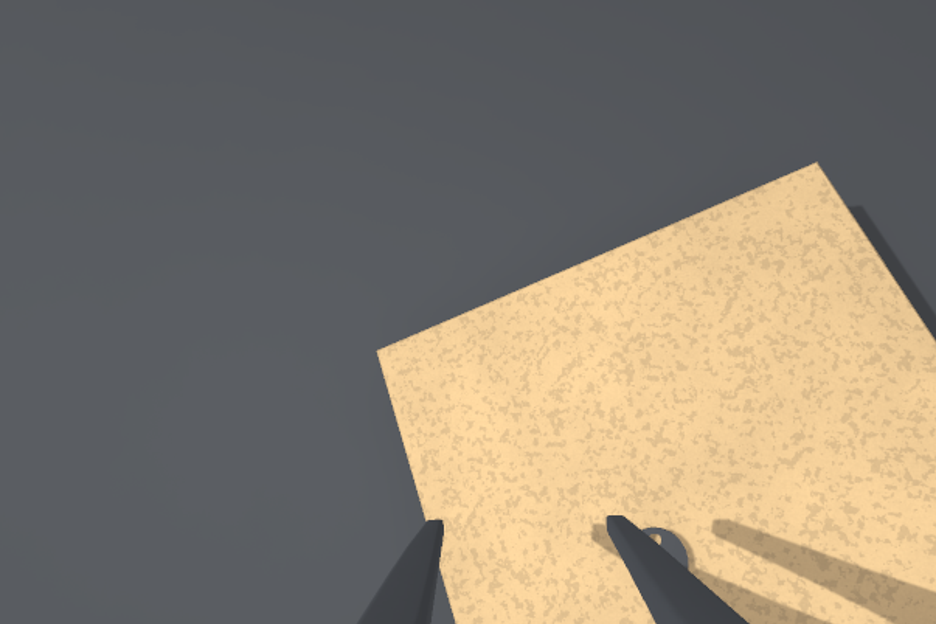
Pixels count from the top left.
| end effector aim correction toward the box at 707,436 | 63 mm right, 12 mm up |
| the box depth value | 192 mm |
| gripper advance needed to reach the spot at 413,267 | 141 mm |
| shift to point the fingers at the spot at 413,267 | 44 mm left, 72 mm up |
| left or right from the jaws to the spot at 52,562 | Left |
